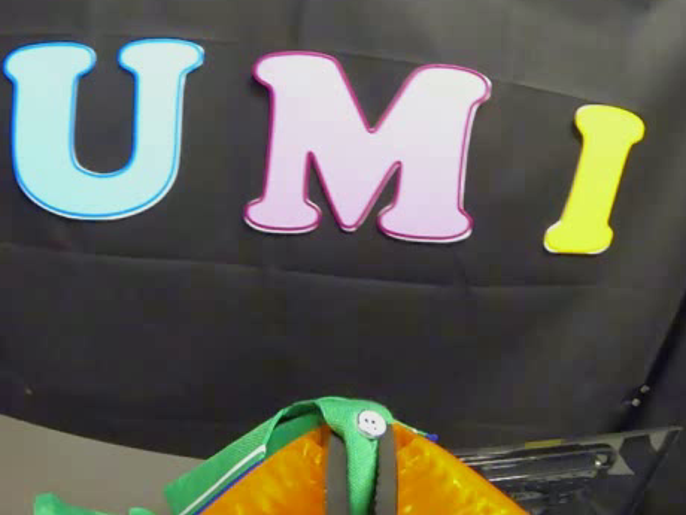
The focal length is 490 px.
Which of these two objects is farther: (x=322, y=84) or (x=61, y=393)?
(x=61, y=393)

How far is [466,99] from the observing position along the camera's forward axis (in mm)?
715

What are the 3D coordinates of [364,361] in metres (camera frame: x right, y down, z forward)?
(0.037, 0.215, 0.858)

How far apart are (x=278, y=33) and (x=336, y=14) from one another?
0.095 metres

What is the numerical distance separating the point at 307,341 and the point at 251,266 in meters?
0.181

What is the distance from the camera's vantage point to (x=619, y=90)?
0.731 metres

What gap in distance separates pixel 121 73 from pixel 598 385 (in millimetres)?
1148

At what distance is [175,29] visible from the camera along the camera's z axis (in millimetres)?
625

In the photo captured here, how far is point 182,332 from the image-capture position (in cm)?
79.9

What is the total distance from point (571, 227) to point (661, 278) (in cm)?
28.9

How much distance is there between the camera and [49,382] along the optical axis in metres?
0.806

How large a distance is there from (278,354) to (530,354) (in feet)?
1.578

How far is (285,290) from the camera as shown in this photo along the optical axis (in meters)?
0.795

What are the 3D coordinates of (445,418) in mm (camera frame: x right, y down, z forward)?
(200, 375, 921)

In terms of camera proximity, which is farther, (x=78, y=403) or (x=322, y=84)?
(x=78, y=403)

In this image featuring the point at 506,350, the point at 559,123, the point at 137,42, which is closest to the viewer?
the point at 137,42

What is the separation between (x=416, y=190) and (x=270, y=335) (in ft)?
1.212

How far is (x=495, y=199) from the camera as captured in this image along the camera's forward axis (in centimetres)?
77.7

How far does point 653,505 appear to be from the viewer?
0.894 metres

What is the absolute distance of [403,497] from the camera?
10.2cm

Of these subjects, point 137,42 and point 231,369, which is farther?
point 231,369

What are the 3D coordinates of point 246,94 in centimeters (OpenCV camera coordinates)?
(-14.6, -27.4, 68.0)

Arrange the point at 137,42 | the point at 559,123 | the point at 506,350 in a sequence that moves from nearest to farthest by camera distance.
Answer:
the point at 137,42
the point at 559,123
the point at 506,350
